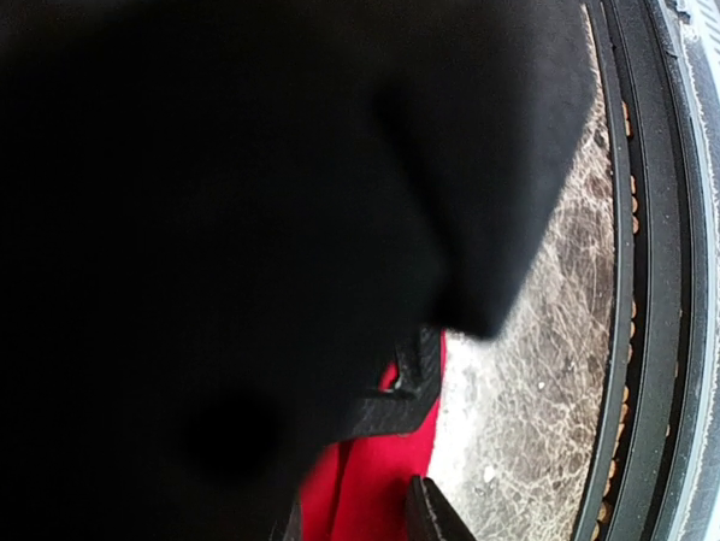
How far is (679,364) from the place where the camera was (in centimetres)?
13.2

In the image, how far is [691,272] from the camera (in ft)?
0.455

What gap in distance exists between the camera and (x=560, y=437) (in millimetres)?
124

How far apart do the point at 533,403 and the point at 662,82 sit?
16.7cm

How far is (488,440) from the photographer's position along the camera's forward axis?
0.122 m

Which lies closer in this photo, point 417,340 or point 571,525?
point 417,340

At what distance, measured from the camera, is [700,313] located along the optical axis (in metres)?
0.136

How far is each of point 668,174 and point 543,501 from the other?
0.144m

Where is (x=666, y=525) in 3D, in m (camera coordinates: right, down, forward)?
(0.135, 0.110, 0.122)

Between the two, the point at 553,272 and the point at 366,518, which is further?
the point at 553,272

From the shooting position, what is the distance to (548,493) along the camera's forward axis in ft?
0.396

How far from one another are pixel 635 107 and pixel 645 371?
0.113 metres

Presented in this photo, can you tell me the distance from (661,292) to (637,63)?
0.362 ft

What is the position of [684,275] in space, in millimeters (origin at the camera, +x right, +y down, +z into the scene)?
(138, 2, 138)

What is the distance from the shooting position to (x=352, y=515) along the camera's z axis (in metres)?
0.104

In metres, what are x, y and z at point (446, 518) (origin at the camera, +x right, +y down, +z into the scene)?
(0.017, 0.047, 0.067)

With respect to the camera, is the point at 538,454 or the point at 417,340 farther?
the point at 538,454

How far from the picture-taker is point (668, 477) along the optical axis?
126 millimetres

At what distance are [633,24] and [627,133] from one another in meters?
0.076

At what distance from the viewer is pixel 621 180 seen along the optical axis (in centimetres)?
14.0
